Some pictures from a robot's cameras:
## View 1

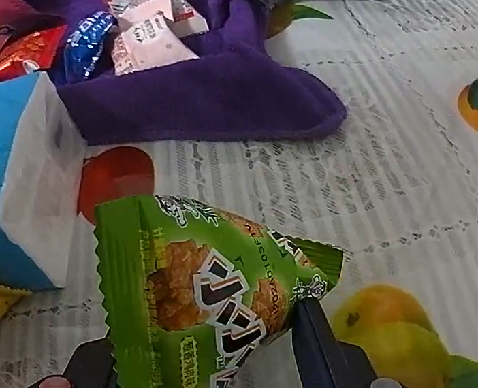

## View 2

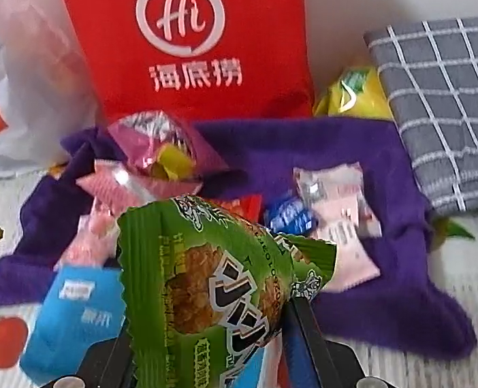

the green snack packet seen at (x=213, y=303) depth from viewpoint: 88 mm
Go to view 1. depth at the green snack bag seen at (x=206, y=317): 86 mm
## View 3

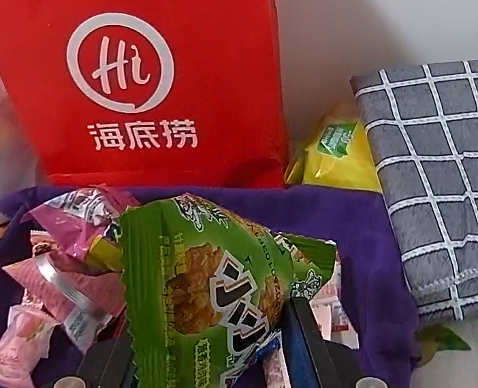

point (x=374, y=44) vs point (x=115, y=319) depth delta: 102 mm
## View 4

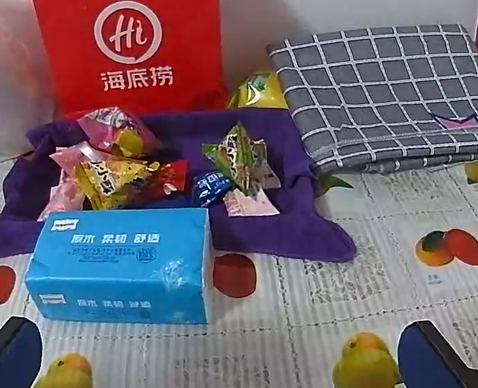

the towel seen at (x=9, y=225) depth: 391 mm
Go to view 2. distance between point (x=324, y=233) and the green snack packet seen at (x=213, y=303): 236 mm
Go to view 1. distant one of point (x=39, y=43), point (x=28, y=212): point (x=39, y=43)
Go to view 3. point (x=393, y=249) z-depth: 287 mm
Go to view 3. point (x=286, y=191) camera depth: 345 mm
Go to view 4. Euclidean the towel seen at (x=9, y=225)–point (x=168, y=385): 237 mm
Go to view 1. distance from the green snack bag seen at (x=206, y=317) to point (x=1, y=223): 93 mm
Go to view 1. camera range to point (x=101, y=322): 159 mm
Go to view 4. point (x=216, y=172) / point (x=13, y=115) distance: 296 mm
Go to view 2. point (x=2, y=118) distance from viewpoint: 408 mm
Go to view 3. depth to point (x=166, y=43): 274 mm
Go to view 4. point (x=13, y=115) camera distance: 503 mm
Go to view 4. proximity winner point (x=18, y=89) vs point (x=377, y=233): point (x=377, y=233)
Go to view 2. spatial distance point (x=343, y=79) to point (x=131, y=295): 403 mm
